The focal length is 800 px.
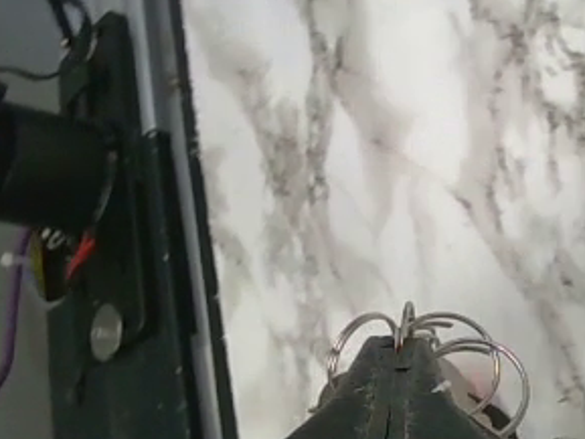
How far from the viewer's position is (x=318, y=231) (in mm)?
334

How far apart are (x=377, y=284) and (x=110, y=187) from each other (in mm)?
199

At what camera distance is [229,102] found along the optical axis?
1.304 ft

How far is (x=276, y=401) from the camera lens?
338 millimetres

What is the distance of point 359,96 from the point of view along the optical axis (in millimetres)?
326

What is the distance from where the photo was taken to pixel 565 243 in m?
0.24

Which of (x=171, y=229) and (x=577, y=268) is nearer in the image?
(x=577, y=268)

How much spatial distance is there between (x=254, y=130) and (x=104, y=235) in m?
0.12

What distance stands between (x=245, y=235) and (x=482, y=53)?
14.3cm

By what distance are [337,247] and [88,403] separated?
200mm

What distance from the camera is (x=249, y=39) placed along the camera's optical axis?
1.290 feet

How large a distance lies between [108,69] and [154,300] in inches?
5.80

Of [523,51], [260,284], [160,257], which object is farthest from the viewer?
[160,257]

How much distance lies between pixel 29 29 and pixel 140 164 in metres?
0.21

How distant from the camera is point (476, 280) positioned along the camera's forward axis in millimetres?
266

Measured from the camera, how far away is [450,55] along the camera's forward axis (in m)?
0.29

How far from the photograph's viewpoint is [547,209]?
24.9cm

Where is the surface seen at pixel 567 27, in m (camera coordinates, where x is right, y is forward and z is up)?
(0.090, 0.253, 0.064)

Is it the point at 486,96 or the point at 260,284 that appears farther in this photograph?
the point at 260,284

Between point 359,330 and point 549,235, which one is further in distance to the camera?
point 359,330

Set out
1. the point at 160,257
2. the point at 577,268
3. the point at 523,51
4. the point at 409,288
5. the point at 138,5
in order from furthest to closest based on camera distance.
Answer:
1. the point at 138,5
2. the point at 160,257
3. the point at 409,288
4. the point at 523,51
5. the point at 577,268

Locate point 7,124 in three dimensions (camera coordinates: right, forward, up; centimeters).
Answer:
(-13.6, 41.5, 4.6)

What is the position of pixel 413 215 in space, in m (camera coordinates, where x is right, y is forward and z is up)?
(0.045, 0.293, 0.001)
